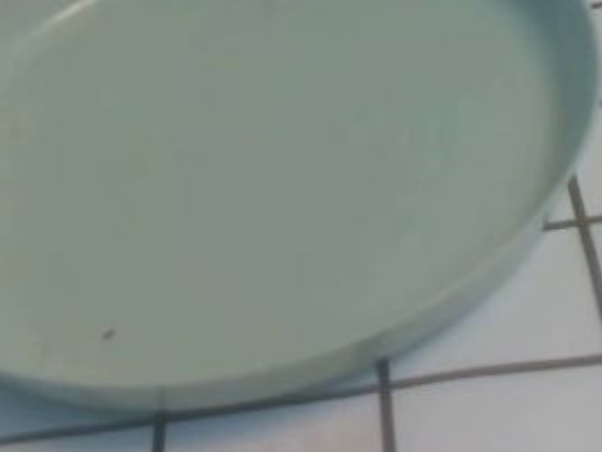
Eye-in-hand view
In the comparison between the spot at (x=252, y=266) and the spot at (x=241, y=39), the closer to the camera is the spot at (x=252, y=266).
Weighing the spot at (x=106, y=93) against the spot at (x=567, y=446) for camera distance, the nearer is the spot at (x=567, y=446).
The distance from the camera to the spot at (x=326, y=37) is 394 mm.
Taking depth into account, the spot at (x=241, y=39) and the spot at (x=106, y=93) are 42 mm apart.
